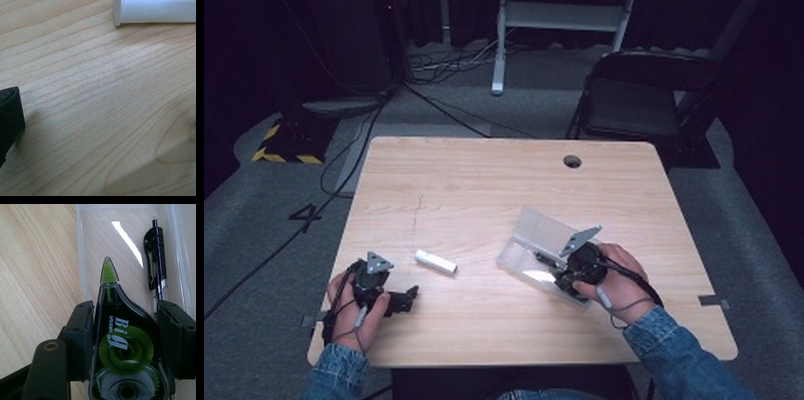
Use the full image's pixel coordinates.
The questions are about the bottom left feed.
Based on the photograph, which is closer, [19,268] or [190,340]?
[190,340]

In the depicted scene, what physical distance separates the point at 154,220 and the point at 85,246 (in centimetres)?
6.3

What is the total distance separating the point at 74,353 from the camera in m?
0.07

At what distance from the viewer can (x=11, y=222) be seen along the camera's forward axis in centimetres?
15.1

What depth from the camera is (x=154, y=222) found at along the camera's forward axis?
147 millimetres

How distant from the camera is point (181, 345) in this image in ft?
0.22

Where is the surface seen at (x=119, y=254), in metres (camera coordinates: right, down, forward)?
(0.018, -0.039, 0.146)

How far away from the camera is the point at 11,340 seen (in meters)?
0.14

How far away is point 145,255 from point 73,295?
6.7 centimetres

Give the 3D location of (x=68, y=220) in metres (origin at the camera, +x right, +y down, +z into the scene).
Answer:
(-0.024, -0.068, 0.151)

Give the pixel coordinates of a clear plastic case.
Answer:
[93,249]

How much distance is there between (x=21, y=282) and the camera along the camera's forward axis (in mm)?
142

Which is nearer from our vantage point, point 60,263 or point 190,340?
point 190,340

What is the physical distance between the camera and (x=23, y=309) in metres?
0.14

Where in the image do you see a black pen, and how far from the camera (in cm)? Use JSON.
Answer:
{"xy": [156, 256], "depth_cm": 13.7}

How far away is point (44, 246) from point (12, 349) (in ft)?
0.27

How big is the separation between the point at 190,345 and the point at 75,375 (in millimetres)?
47

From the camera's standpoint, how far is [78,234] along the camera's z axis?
14.9cm
